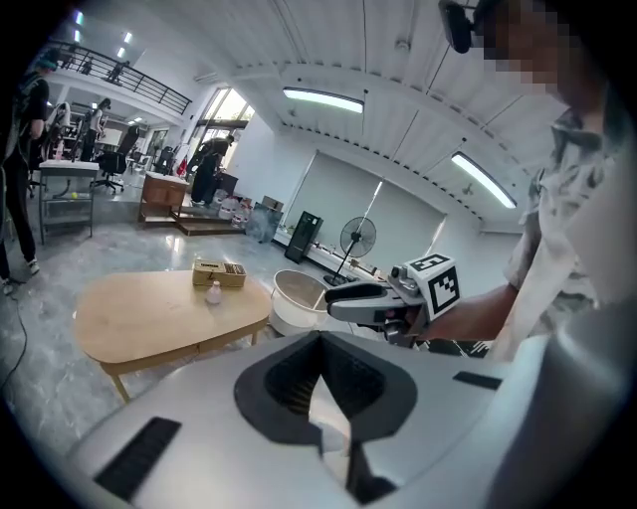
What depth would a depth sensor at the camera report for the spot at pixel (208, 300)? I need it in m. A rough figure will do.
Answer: 0.7 metres
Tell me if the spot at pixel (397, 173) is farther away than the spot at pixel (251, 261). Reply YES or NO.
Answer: YES
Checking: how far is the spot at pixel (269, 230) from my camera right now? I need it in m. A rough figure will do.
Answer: 3.5 metres
